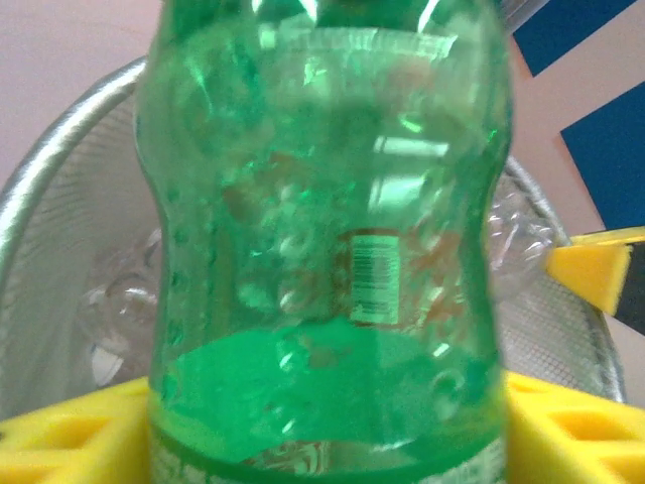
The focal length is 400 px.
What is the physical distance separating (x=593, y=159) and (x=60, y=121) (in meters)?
0.729

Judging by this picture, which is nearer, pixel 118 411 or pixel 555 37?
pixel 118 411

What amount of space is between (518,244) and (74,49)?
1.531 ft

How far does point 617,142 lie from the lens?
23.65 inches

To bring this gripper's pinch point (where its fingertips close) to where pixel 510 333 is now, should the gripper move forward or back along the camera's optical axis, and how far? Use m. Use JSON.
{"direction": "forward", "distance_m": 0.143}

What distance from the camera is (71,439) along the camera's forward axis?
7.1 cm

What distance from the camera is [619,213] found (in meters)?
0.603

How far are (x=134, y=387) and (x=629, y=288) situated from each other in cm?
21.2

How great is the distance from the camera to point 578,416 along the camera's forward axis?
0.070 metres

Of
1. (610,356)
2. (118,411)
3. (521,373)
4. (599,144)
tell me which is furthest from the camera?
(599,144)

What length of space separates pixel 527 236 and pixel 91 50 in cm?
46.5

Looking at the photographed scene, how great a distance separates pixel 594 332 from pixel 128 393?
223mm

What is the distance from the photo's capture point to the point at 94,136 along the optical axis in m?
0.131

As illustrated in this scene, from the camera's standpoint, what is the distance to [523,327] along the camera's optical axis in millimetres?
232

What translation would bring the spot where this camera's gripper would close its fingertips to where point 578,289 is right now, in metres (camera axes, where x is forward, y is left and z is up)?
(0.109, -0.130, 0.010)

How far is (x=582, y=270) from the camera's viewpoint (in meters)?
0.200

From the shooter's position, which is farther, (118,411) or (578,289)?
(578,289)

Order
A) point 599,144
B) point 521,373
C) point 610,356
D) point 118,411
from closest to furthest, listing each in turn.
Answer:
1. point 118,411
2. point 610,356
3. point 521,373
4. point 599,144

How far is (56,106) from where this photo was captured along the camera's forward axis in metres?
0.384

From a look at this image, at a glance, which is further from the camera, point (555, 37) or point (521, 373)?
point (555, 37)

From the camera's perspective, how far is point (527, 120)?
27.84 inches

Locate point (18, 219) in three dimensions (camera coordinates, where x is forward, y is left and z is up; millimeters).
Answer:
(96, 75, 5)

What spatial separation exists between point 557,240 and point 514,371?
7.9 cm

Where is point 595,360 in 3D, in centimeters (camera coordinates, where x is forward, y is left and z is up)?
(20.3, -14.1, -6.2)

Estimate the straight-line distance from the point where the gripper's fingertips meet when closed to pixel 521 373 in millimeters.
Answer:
179

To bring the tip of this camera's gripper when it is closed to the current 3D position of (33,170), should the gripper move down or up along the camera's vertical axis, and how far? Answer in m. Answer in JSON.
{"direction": "up", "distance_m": 0.053}

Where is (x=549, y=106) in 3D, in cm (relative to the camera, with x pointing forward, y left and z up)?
(67.6, -39.0, 23.2)
